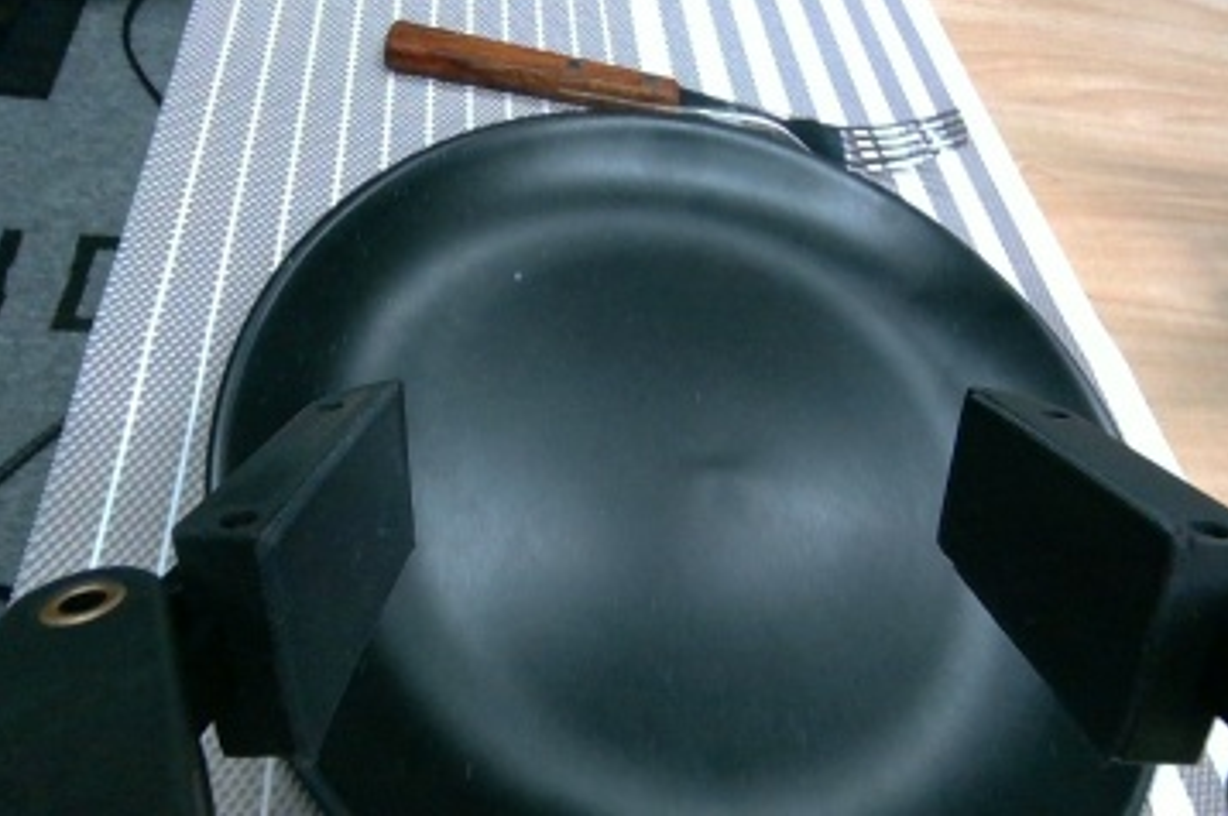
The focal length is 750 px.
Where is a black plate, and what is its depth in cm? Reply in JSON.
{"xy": [684, 330], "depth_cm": 20.5}
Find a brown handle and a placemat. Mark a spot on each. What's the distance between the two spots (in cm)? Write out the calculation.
Brown handle: at (457, 56), depth ≈ 24.3 cm
Placemat: at (289, 118), depth ≈ 22.5 cm
Difference in the image plane ≈ 5.5 cm
Depth difference = 24.3 − 22.5 = 1.8 cm
Straight-line distance = √(difference in the image plane² + depth difference²) = √(5.5² + 1.8²) = 5.8 cm
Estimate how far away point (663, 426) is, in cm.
18.9
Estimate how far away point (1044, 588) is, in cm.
8.4
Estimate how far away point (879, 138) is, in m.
0.28
